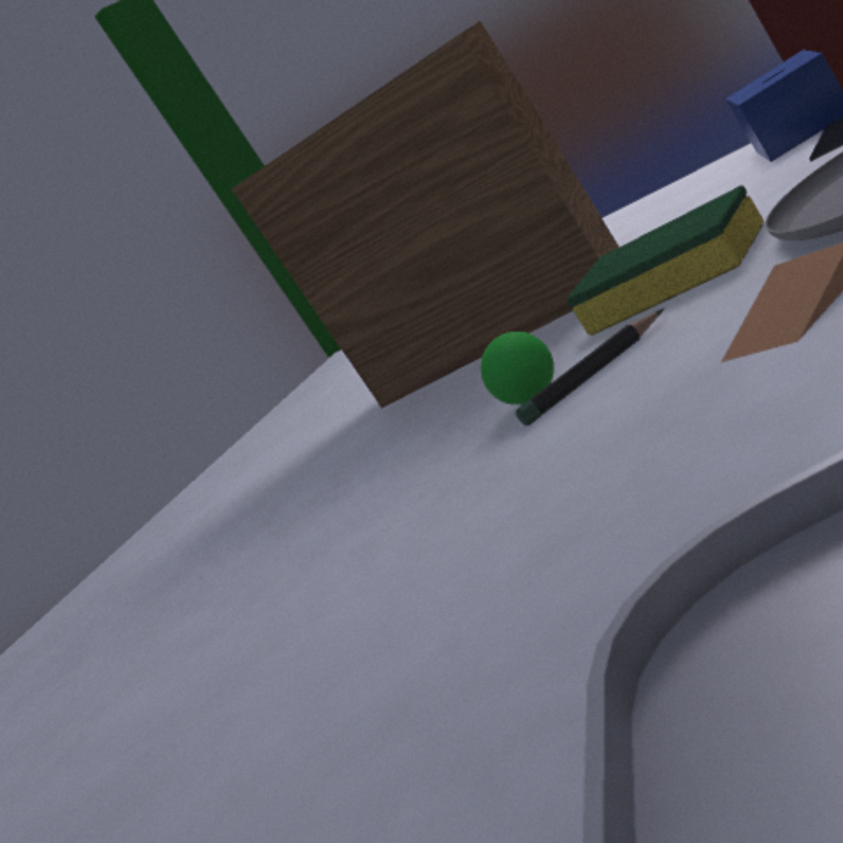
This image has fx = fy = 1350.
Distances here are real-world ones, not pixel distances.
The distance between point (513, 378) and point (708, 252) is 0.13 meters.
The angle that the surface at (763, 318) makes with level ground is 12 degrees.
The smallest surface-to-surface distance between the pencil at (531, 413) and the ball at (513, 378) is 0.01 meters.
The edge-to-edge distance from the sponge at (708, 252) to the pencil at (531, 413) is 0.03 meters.
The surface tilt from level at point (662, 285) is 90 degrees.
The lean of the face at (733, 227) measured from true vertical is 1 degree.
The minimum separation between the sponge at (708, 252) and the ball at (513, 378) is 0.05 meters.
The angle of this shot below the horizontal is 12 degrees.
